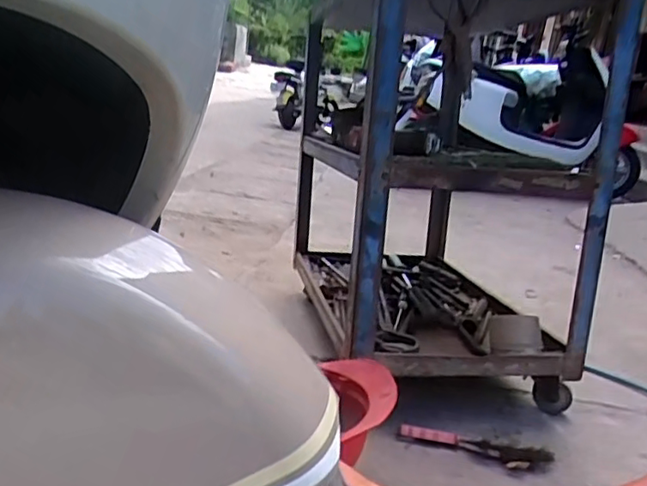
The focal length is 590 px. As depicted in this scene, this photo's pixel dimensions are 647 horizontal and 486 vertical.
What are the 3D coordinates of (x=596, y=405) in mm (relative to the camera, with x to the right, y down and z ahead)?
(518, 308, 1162)

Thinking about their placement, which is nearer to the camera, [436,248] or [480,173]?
[480,173]

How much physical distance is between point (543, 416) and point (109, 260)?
102.4 centimetres

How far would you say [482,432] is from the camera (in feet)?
3.433

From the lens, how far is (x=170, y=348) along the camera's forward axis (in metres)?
0.269

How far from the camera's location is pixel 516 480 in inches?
36.29

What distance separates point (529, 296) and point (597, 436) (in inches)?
32.06

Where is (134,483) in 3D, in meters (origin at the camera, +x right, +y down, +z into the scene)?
(-0.083, 0.106, 0.258)

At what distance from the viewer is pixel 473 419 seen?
1.061 meters

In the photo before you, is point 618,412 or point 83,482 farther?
point 618,412

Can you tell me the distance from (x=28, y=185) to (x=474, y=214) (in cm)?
238.7

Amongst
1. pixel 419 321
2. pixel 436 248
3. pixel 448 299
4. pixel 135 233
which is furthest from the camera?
pixel 436 248

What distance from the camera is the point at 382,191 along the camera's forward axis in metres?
0.888

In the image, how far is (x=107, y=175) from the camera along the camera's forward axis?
0.437m

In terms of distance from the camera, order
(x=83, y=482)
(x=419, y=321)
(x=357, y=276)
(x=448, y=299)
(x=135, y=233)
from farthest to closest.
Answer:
(x=448, y=299) > (x=419, y=321) > (x=357, y=276) > (x=135, y=233) > (x=83, y=482)

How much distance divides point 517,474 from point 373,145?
0.547 metres

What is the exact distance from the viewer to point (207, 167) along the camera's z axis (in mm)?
2806

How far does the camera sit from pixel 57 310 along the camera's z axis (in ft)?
0.839

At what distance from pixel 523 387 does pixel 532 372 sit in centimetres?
17.5

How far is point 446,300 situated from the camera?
1348mm

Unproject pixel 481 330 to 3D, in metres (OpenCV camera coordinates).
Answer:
(0.307, 0.169, 1.171)

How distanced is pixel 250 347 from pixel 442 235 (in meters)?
1.502

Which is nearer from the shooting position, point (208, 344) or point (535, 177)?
point (208, 344)
